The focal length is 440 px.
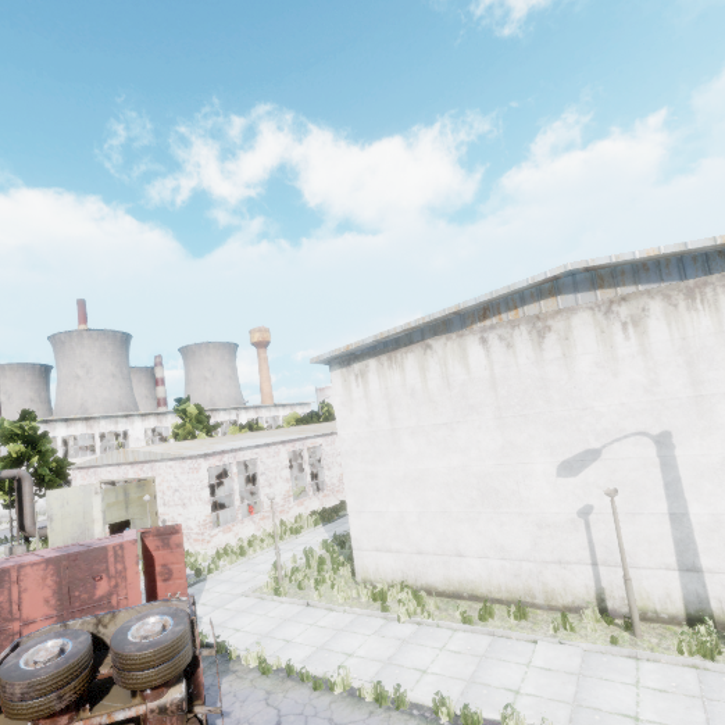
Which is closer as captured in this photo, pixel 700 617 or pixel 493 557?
pixel 700 617

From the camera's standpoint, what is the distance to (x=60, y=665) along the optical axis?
6.49 m

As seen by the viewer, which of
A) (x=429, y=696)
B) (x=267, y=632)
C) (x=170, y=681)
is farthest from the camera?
(x=267, y=632)

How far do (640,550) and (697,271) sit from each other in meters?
6.82

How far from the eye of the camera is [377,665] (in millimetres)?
10283

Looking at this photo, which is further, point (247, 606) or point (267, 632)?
point (247, 606)

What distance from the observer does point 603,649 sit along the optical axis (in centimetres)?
992

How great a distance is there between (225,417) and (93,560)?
56416 mm

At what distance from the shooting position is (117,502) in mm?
21669

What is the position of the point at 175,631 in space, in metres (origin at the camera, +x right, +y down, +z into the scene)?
(-3.16, 4.56, 7.22)

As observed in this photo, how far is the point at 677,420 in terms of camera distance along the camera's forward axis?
35.9 feet

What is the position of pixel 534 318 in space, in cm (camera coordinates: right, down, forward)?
(473, -117, 1267)

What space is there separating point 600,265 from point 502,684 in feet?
32.3

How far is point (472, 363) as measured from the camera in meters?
13.5

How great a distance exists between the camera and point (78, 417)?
4811cm

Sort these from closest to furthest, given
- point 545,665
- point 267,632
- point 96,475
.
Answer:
point 545,665
point 267,632
point 96,475

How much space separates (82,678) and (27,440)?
29.3 metres

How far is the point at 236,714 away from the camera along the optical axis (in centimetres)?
898

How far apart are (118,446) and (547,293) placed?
74440 millimetres

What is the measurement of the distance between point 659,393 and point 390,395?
7252mm

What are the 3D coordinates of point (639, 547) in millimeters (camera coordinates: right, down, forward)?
(6776, 4592, 11191)

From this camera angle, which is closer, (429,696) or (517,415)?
(429,696)

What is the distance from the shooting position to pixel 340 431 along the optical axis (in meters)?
15.8
